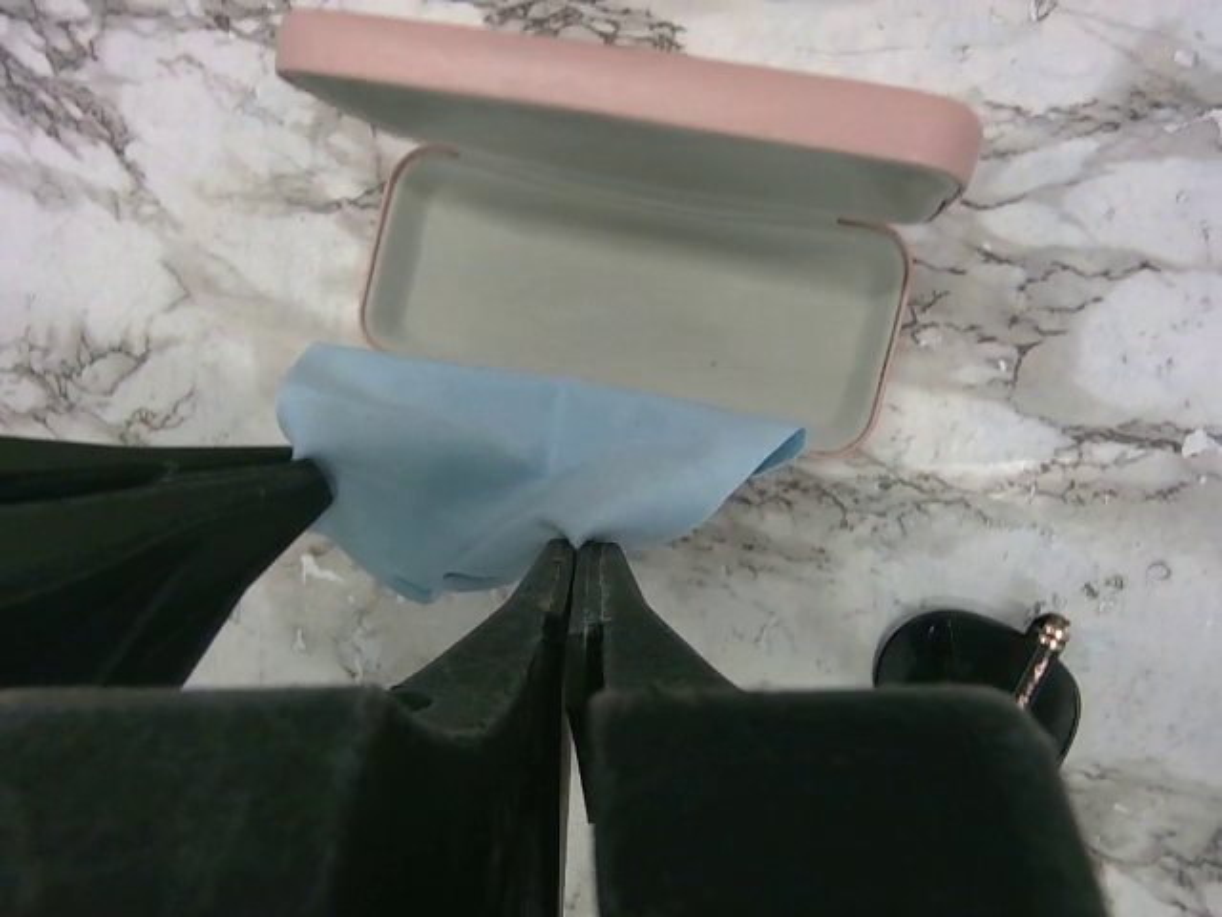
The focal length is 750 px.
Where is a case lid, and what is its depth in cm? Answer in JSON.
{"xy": [676, 123], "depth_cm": 15.2}
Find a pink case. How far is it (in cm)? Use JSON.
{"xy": [652, 220], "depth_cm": 23.6}
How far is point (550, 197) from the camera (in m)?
0.240
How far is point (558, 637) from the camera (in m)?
0.096
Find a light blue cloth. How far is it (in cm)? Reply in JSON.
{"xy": [461, 467], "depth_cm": 16.4}
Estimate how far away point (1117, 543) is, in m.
0.212
